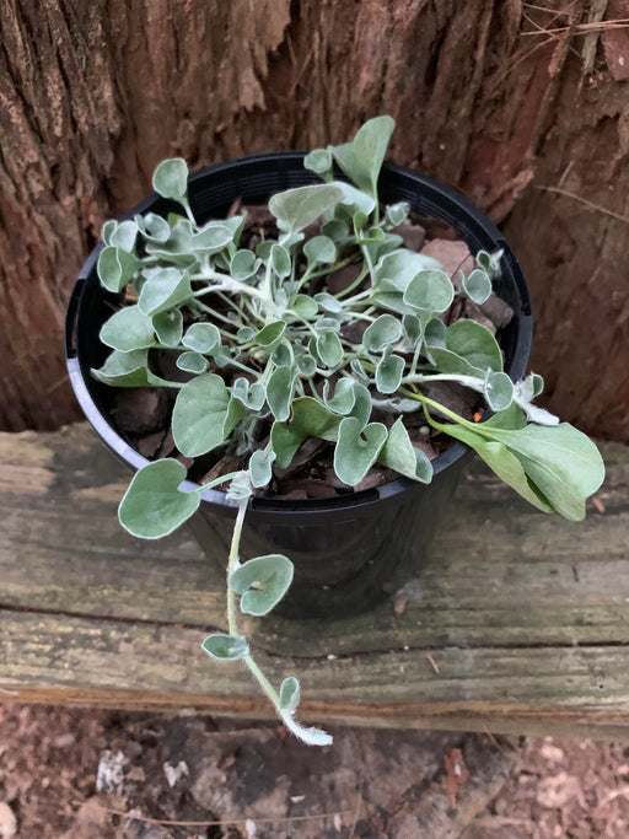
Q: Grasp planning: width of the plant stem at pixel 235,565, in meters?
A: 0.003m
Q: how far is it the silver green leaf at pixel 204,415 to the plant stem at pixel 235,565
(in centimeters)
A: 4.9cm
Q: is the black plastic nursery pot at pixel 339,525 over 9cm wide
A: Yep
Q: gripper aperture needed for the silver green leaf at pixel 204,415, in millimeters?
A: 19mm
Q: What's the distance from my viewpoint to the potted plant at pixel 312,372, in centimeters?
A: 35.7cm
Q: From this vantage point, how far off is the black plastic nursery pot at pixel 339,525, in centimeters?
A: 36.5cm
